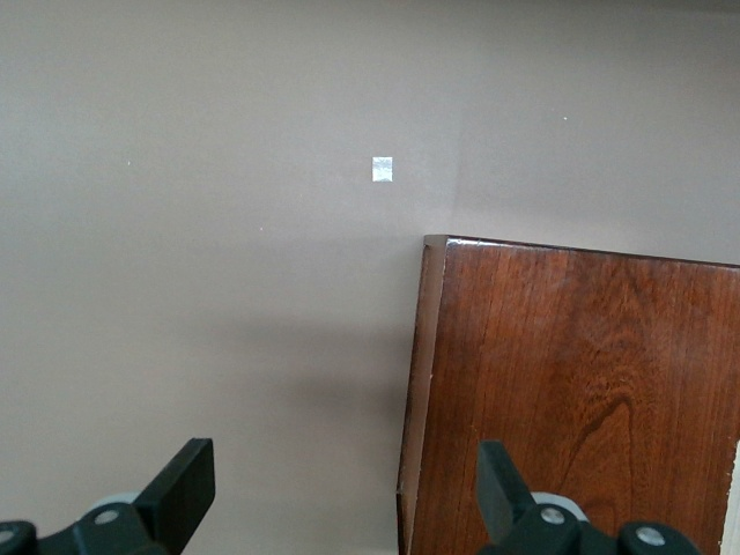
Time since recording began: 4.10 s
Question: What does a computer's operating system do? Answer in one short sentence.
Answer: It manages the computer's hardware and lets other programs run on it.

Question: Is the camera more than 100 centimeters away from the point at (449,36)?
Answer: nope

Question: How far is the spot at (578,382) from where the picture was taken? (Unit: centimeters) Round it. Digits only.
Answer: 36

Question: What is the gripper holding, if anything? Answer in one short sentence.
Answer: The gripper doesn't appear to be holding anything.

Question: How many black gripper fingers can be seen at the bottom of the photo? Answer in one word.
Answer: Two

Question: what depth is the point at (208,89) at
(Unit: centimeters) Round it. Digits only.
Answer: 54

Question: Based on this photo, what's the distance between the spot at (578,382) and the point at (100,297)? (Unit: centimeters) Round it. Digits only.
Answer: 56

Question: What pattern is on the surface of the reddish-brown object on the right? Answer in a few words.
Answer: Dark, streaky wood grain

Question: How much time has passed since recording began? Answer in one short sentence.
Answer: 4.10 s have passed since recording began.

